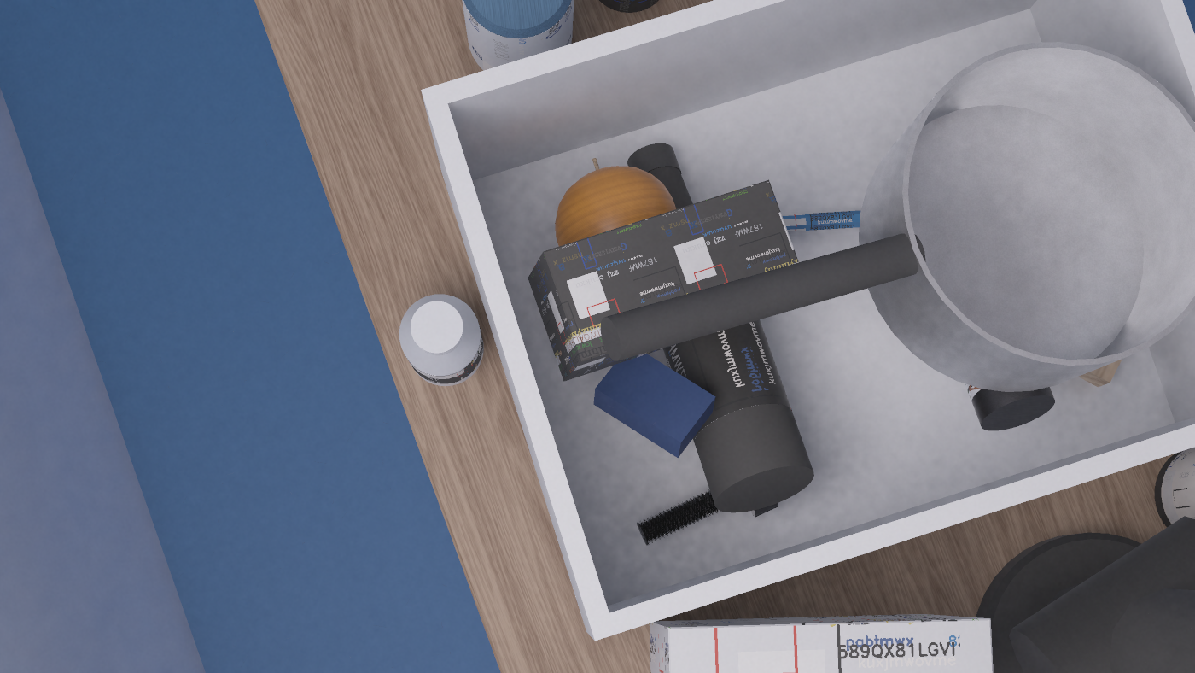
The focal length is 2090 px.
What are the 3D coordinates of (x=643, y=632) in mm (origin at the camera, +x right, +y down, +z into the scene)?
(28, 182, 1280)

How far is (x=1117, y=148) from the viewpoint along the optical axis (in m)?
1.15

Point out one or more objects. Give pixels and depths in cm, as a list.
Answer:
- box [653,267]: 112.3 cm
- block [655,402]: 117.6 cm

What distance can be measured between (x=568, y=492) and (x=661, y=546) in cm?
22.6

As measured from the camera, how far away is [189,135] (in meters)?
2.19

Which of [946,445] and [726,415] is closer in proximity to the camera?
[726,415]

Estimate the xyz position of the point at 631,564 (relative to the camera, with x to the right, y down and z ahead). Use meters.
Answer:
(0.021, 0.140, 1.282)

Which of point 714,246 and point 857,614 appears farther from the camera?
point 857,614

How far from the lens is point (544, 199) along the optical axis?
130.8cm

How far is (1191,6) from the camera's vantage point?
2233 mm

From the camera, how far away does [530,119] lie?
1.19m

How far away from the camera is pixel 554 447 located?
1072mm

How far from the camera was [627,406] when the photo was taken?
1.17 m

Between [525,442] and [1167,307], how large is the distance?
405 mm

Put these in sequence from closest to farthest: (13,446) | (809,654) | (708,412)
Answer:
1. (809,654)
2. (708,412)
3. (13,446)

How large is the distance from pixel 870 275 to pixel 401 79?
1.329 feet

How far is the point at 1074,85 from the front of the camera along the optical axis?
1.12m

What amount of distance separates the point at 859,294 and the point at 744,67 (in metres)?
0.17
